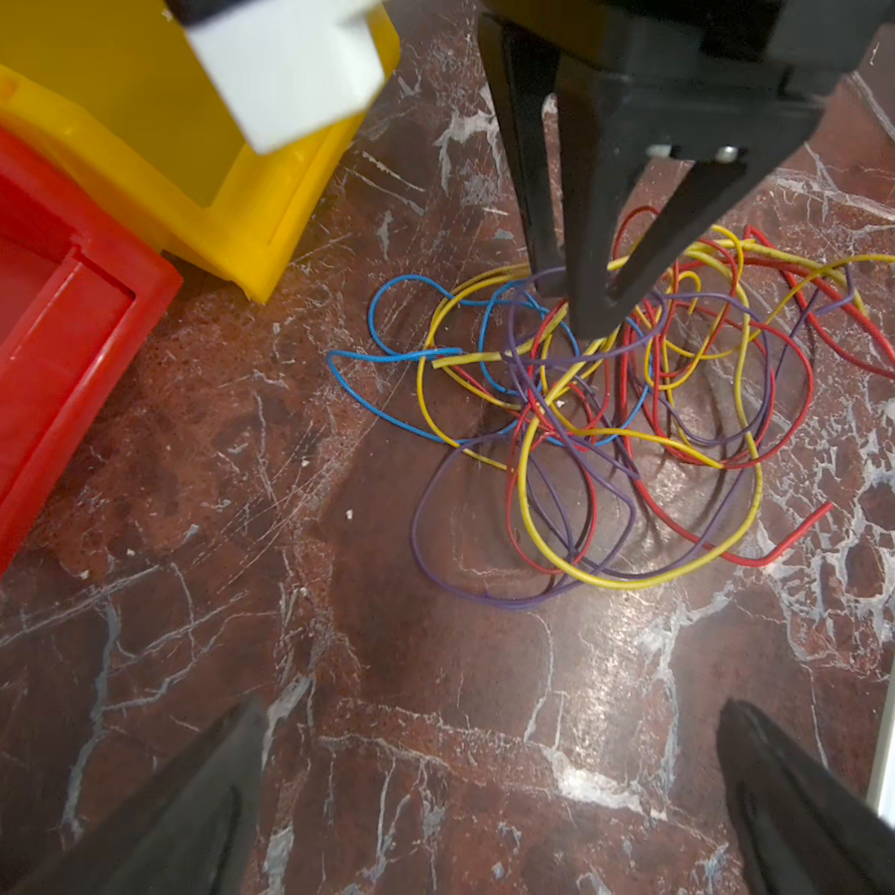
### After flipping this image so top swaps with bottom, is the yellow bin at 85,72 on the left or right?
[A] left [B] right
A

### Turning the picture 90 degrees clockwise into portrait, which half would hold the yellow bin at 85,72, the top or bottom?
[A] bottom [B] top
B

